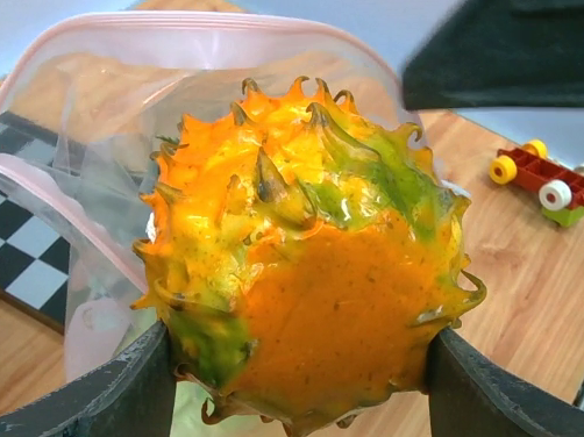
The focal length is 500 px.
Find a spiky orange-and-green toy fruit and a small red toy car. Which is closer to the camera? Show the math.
Spiky orange-and-green toy fruit: at (305, 259), depth ≈ 10.9 cm
Small red toy car: at (562, 185), depth ≈ 47.1 cm
Depths: 10.9 < 47.1
Answer: spiky orange-and-green toy fruit
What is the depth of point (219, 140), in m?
0.125
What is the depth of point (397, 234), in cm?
11.3
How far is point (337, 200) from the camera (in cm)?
11.0
